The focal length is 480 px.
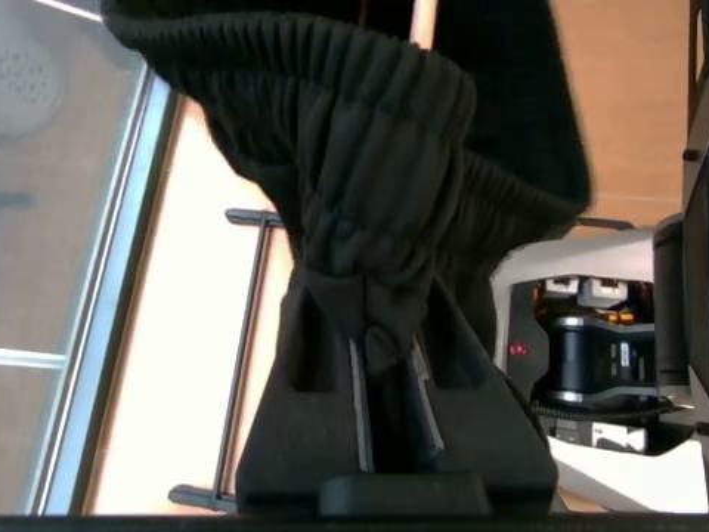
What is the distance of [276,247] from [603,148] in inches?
37.43

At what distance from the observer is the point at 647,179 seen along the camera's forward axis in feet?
4.37

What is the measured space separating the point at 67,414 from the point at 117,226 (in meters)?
0.51

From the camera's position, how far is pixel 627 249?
3.270 feet

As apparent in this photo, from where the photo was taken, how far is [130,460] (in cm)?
118.0

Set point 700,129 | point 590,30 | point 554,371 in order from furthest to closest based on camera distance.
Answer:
point 590,30, point 554,371, point 700,129

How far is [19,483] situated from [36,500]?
0.06m

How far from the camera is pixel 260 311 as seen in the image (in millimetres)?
1280

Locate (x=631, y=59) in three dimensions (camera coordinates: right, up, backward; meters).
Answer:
(0.816, 0.608, -1.439)

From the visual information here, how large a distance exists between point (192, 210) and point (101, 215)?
0.831 feet

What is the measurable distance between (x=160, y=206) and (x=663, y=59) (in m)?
1.54

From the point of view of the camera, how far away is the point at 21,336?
1.14 metres

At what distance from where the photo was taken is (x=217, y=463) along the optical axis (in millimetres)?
1169

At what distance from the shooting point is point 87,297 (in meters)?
1.25

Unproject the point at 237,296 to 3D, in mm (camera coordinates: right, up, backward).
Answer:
(-319, -82, -1298)

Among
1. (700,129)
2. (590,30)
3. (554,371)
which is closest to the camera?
(700,129)

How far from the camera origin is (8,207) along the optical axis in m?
1.03

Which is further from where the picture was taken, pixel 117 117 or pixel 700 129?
pixel 117 117

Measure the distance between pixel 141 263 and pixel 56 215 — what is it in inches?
9.83

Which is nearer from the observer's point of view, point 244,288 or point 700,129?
point 700,129

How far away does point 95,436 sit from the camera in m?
1.20

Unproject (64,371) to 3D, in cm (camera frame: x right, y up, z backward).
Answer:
(-74.4, -27.1, -119.2)

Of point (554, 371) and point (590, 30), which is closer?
point (554, 371)
